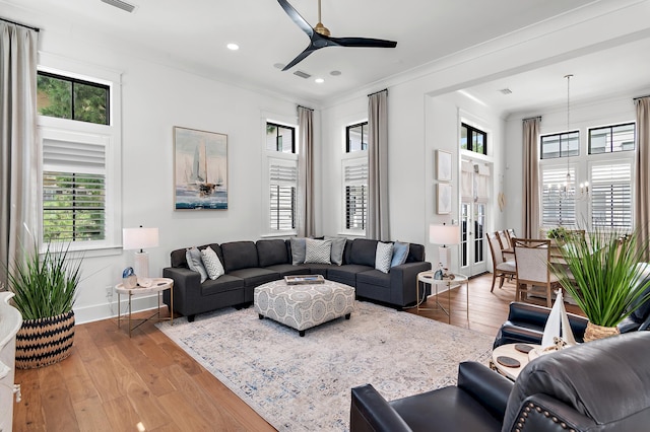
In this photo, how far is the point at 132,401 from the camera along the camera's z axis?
2445mm

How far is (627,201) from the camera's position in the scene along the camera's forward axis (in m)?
6.38

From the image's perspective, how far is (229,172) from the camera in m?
5.55

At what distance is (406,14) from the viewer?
149 inches

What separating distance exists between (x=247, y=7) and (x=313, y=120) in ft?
10.5

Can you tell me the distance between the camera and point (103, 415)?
2281 mm

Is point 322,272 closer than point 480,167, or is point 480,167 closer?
point 322,272

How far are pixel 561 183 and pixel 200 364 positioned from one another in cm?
767

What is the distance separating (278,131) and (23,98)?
367cm

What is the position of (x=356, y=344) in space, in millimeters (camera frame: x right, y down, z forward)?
(326, 1310, 3449)

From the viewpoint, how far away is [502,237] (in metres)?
6.53

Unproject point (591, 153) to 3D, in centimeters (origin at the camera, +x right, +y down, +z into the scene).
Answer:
(537, -126, 681)

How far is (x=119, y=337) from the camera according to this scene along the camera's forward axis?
368 centimetres

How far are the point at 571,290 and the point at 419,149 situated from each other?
3967mm

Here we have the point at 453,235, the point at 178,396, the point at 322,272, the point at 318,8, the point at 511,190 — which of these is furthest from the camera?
the point at 511,190

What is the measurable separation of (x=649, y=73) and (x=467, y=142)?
281 cm

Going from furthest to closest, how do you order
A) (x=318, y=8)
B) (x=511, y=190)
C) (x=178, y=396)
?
(x=511, y=190), (x=318, y=8), (x=178, y=396)

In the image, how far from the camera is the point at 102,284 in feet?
14.1

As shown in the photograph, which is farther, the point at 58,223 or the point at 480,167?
the point at 480,167

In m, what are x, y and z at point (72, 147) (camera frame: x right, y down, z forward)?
(-3.04, -0.83, 4.08)

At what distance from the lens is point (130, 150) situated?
4523 millimetres

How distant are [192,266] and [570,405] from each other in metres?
4.31

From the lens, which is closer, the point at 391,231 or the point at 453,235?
the point at 453,235
